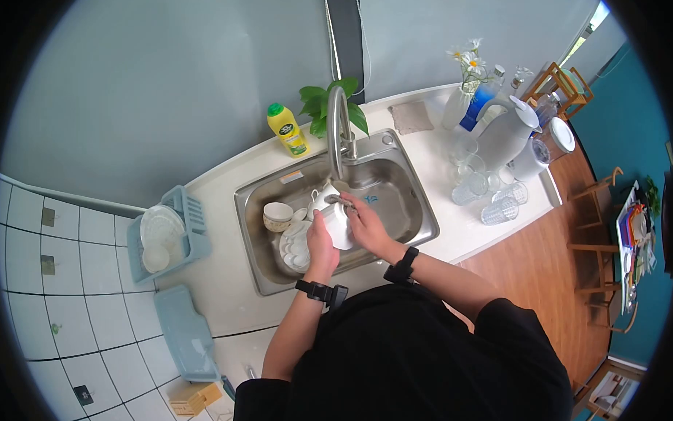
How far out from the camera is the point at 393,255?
17.15 inches

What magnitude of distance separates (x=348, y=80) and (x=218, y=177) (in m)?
0.566

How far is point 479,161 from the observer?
568mm

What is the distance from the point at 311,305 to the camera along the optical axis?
41.6 cm

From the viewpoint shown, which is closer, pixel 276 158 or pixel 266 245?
pixel 276 158

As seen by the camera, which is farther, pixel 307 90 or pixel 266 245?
pixel 266 245

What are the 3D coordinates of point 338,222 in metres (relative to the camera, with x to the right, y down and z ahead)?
(0.005, 0.026, 0.487)

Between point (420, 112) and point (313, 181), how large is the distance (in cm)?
52.4

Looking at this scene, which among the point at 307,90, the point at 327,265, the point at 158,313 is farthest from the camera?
the point at 158,313

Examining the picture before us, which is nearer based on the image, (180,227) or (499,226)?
(499,226)

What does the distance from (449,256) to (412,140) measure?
1.287ft

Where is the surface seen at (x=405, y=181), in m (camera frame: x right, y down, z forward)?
(0.235, -0.101, 0.741)

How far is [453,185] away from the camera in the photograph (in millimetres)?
653

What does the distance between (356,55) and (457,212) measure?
1.938 ft

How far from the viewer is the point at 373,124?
73.7 centimetres

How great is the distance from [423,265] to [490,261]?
50.10 inches

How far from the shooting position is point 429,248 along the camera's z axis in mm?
625

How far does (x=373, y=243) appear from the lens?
448 mm

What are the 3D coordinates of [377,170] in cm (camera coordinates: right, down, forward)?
(15.3, -15.1, 81.9)

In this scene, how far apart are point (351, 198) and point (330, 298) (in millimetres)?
221

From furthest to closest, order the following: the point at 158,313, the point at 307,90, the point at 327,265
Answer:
the point at 158,313, the point at 307,90, the point at 327,265

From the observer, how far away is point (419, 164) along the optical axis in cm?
67.6

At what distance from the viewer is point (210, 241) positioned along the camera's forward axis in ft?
2.387
